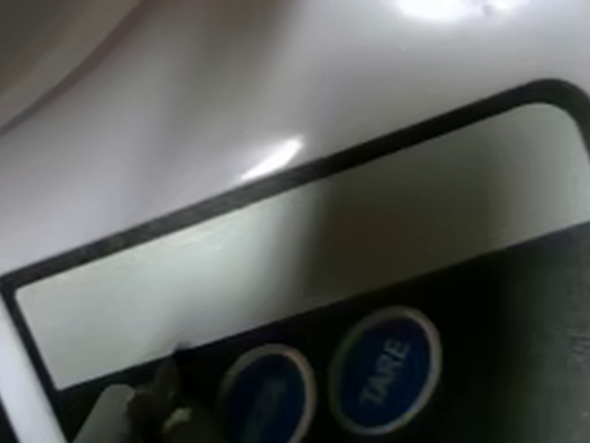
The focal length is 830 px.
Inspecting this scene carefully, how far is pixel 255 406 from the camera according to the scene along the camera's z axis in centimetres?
9.7

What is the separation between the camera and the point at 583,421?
9.5 cm

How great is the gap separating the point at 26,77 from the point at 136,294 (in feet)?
0.092

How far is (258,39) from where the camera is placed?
0.293 feet

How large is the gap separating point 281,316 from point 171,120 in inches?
0.99

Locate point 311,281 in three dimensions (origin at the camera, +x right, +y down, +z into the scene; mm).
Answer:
(1, 6, 94)

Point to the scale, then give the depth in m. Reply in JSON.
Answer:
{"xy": [466, 14], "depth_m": 0.087}

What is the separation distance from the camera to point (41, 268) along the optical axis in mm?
95

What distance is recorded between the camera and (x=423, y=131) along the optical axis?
8.9cm

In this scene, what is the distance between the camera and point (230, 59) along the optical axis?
90 millimetres

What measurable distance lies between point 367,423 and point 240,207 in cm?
2.8

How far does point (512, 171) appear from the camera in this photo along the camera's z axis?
89 mm

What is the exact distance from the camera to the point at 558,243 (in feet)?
0.297

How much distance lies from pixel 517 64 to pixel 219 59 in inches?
1.21

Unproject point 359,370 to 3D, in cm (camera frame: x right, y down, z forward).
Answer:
(0.7, 1.6, 9.5)
